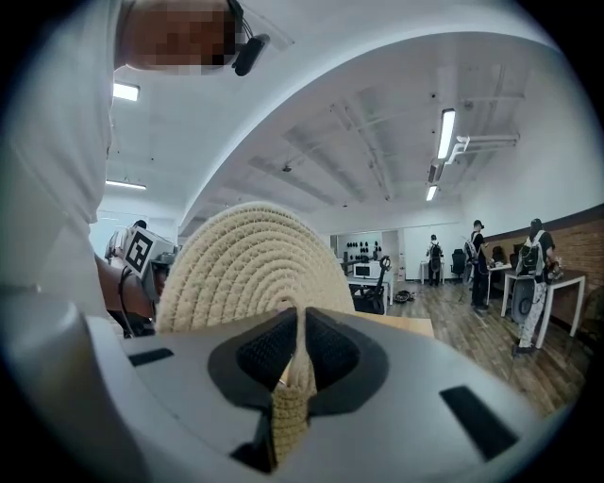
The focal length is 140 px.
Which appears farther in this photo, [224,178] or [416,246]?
[416,246]

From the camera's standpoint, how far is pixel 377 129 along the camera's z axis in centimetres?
213.4

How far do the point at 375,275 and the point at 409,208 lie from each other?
4.365 metres

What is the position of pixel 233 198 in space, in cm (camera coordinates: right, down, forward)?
(-284.1, -171.9, 561.3)

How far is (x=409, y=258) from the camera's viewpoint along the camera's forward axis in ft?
15.597

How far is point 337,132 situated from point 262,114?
2.260 m

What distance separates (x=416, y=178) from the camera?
352.6 cm

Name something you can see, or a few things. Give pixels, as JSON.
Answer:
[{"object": "lid", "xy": [250, 274]}]

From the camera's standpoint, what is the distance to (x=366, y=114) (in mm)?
1837

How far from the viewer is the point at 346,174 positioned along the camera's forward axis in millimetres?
4138

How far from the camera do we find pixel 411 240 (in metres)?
4.713

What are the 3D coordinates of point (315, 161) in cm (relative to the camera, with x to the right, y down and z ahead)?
(37.9, -194.2, 331.4)

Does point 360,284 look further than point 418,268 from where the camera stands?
No

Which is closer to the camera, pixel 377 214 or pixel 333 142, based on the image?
pixel 333 142

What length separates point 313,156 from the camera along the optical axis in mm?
3187

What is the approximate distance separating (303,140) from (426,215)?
5.121 metres

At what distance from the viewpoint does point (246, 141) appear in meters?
1.040

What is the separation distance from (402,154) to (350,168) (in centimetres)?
147.2
